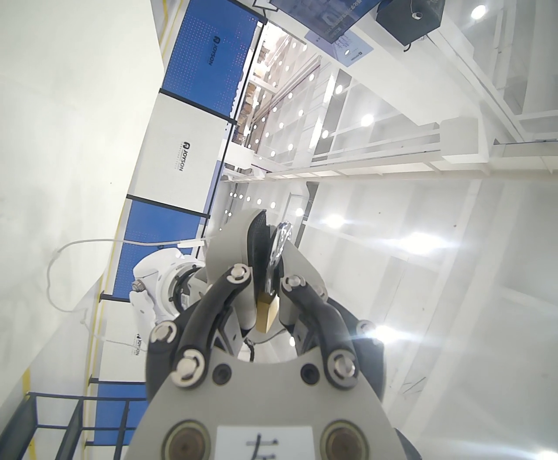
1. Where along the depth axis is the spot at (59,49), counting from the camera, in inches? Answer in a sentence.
The camera is separated from the spot at (59,49) by 6.5 in.
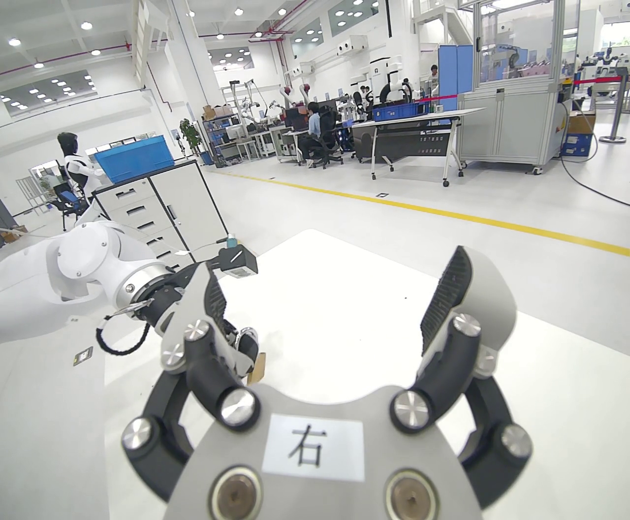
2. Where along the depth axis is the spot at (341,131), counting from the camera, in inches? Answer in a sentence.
The camera is separated from the spot at (341,131) by 202.2 in.
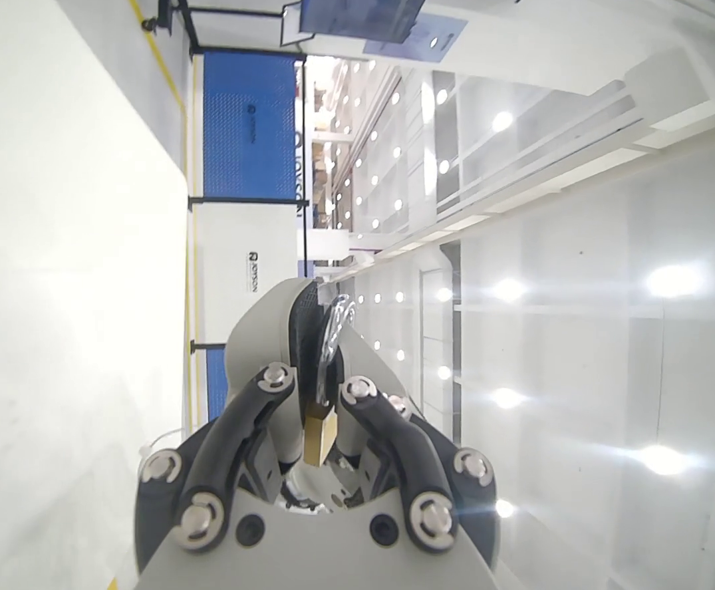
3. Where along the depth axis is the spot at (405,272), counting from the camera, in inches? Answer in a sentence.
The camera is separated from the spot at (405,272) by 310.5 in.
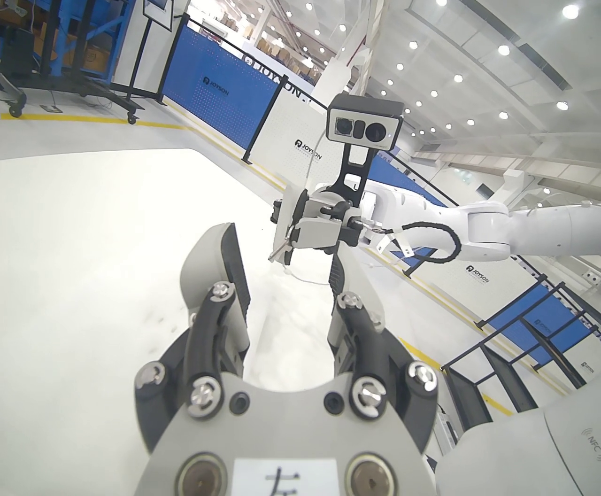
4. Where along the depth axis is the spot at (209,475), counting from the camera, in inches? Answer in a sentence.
The camera is separated from the spot at (209,475) by 1.9 in.
